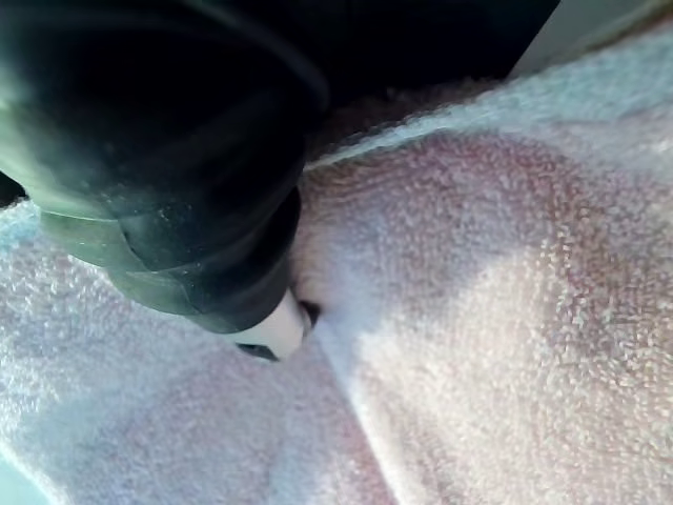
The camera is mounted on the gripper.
**What distance is there between the surface at (x=182, y=412) and the surface at (x=76, y=210)?
1: 0.09 metres 2: 0.04 metres 3: 0.14 metres 4: 0.06 metres**
1

**distance from camera to the surface at (x=237, y=109)?
1: 0.03 metres 2: 0.06 metres**
2

**I'm trying to tell which is farther from the camera, the surface at (x=182, y=412) or the surface at (x=76, y=210).
1: the surface at (x=76, y=210) 2: the surface at (x=182, y=412)**
2

**What's the camera's distance to the surface at (x=43, y=196)?
1: 0.04 metres 2: 0.02 metres 3: 0.06 metres**
3

